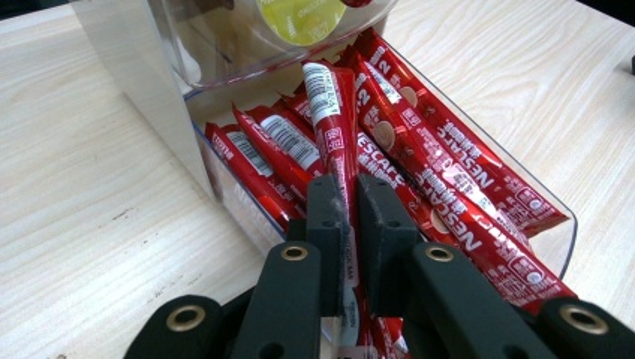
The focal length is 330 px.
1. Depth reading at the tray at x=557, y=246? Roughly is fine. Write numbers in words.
one hundred fifty-six millimetres
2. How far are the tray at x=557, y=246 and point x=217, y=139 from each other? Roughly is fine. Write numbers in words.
one hundred seventy-two millimetres
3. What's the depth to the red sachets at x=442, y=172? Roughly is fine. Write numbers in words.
one hundred forty-two millimetres
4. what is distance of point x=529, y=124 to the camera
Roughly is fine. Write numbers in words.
two hundred eighty-one millimetres
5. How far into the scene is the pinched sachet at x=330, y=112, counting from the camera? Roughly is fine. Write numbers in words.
one hundred ten millimetres
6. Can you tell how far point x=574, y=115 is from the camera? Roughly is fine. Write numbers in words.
two hundred ninety-three millimetres
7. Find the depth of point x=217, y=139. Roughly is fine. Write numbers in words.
one hundred fifty-seven millimetres
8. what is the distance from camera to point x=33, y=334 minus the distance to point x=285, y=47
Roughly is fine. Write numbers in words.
twenty-eight millimetres
